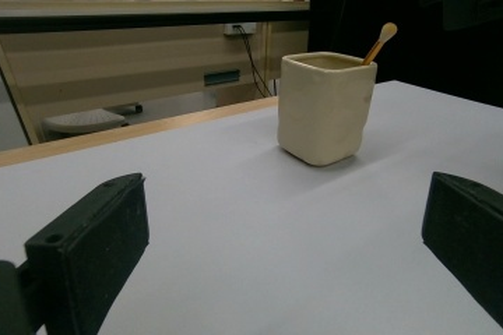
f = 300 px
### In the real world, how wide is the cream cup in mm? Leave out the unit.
96

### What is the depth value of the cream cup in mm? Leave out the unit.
296

